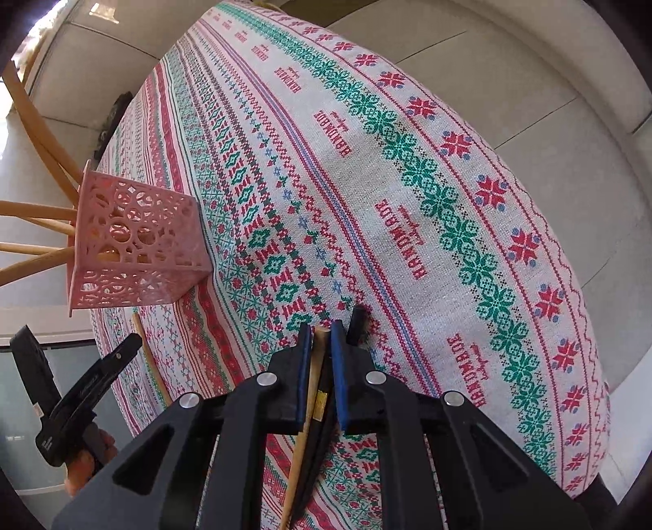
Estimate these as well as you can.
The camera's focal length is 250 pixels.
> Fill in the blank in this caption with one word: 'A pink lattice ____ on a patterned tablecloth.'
Basket
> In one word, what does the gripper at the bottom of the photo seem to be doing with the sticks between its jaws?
Grasping
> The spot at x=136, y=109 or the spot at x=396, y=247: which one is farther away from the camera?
the spot at x=136, y=109
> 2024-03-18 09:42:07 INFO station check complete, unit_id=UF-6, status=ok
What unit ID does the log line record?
The log line records the unit ID UF-6.
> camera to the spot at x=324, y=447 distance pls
121 millimeters
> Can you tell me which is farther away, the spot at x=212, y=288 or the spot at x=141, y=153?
the spot at x=141, y=153
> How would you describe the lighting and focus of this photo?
Evenly lit and mostly sharp
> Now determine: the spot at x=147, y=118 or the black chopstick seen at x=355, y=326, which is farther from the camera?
the spot at x=147, y=118
